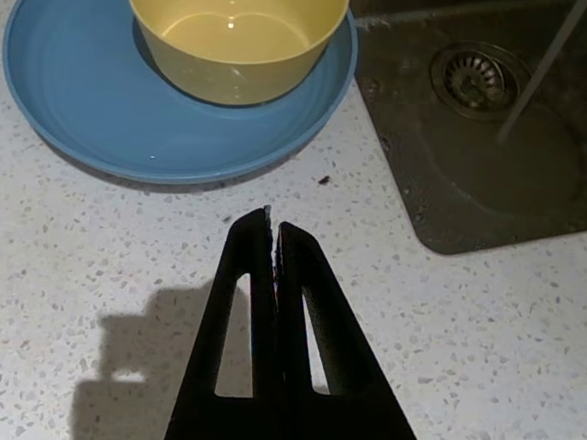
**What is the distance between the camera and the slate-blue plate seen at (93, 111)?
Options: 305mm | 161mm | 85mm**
305mm

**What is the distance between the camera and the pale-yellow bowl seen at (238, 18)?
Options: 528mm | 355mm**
355mm

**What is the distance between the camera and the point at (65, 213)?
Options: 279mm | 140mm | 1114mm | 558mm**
279mm

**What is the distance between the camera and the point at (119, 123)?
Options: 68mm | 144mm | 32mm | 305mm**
305mm

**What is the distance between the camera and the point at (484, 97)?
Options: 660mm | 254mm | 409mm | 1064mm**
660mm

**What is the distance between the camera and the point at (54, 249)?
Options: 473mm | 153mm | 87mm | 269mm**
269mm

